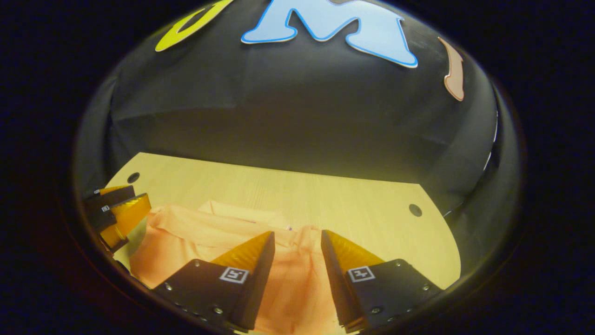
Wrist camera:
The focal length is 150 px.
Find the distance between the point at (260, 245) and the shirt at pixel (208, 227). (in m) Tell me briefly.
~0.161 m
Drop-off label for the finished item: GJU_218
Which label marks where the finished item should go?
The finished item should go to the place labelled GJU_218.
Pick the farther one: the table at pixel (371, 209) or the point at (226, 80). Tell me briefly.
Looks like the table at pixel (371, 209).
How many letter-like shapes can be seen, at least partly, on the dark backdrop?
Three shapes
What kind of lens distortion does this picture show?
Strong fisheye distortion
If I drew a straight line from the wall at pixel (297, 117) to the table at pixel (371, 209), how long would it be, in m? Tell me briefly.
I'd say 0.288 m.
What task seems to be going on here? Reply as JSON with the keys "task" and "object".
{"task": "handling or folding a garment", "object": "orange cloth garment"}
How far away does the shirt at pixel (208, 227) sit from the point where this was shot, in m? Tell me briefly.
It's 0.204 m away.
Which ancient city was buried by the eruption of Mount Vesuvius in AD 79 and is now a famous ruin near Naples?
The city was Pompeii.
